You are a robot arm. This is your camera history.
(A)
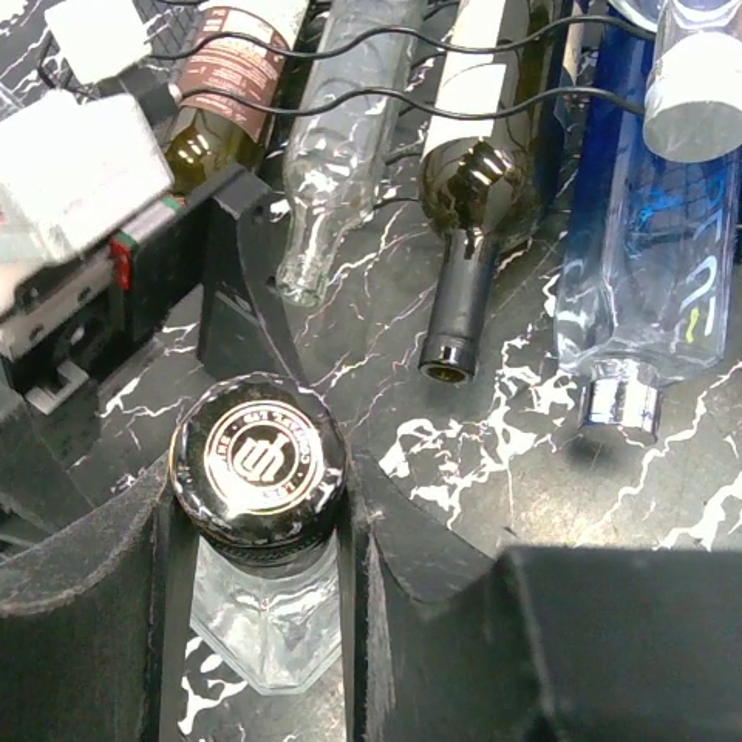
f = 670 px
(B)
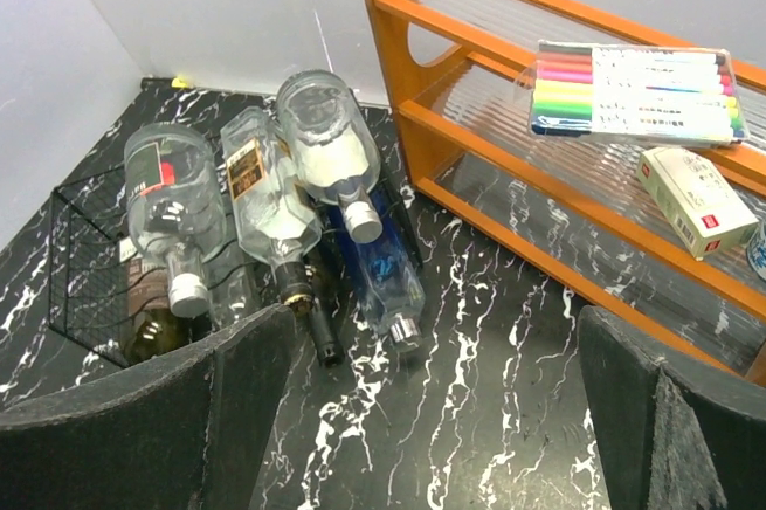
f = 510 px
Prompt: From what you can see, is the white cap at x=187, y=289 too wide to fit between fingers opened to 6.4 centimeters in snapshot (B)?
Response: no

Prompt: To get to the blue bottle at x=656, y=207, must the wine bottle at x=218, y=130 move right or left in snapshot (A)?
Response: right

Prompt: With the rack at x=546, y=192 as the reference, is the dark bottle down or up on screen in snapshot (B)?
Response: down

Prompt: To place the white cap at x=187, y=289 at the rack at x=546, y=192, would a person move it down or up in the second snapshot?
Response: up

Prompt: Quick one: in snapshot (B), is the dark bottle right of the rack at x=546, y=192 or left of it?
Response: left

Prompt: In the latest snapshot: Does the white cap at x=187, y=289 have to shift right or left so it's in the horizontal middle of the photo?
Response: right

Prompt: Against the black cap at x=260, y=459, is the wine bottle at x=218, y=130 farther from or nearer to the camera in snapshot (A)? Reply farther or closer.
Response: farther

